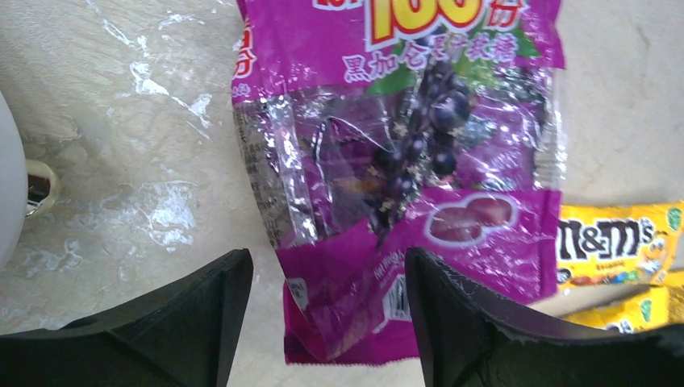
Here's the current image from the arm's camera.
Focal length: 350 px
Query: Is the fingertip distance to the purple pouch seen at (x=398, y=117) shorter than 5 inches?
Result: yes
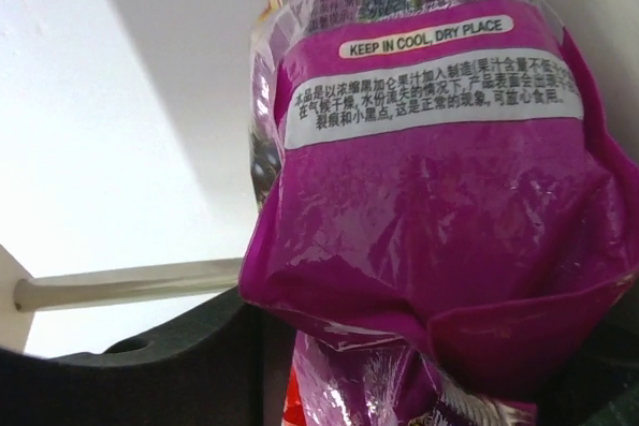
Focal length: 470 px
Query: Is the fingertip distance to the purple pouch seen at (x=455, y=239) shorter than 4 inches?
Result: yes
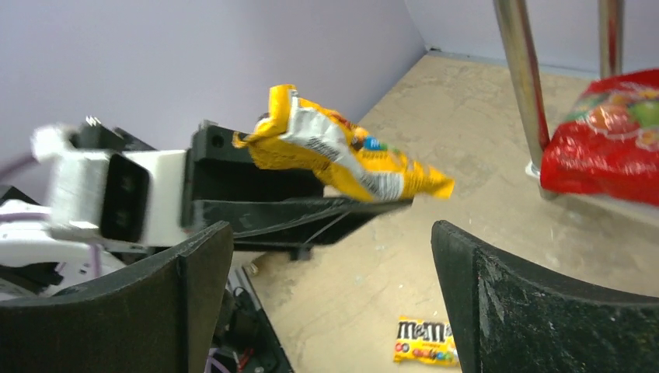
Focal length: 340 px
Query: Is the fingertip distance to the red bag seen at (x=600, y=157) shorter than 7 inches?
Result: no
